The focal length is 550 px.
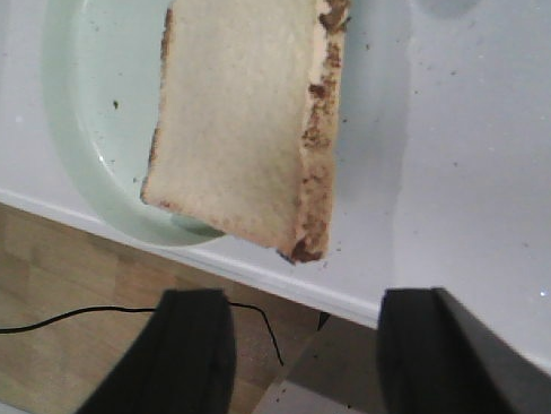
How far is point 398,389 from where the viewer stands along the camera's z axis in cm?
9.4

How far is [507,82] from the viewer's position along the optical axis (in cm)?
20.0

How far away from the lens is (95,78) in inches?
12.38

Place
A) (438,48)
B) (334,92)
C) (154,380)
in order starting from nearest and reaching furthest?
(154,380), (334,92), (438,48)

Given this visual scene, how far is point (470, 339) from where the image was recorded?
9.0 centimetres

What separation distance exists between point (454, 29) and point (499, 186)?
6.2cm

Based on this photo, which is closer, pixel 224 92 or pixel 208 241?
pixel 224 92

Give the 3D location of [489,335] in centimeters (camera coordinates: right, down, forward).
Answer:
(3.5, 2.1, 9.1)

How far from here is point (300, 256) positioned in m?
0.194

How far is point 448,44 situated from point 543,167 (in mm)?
58

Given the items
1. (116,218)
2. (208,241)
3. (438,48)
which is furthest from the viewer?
(116,218)

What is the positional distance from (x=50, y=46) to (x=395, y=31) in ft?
0.637

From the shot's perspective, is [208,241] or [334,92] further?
[208,241]

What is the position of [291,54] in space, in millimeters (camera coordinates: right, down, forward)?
(6, -54, 197)

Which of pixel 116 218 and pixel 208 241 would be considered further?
pixel 116 218

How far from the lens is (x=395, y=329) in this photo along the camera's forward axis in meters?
0.099

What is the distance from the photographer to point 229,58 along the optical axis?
0.725 feet

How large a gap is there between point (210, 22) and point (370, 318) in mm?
141

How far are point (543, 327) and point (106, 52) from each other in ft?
0.831

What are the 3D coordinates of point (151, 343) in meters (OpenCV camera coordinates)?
(-0.021, 0.023, 0.095)

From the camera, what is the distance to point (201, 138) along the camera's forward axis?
235 millimetres

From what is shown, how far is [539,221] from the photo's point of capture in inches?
7.75

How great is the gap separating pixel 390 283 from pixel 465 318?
0.133 metres
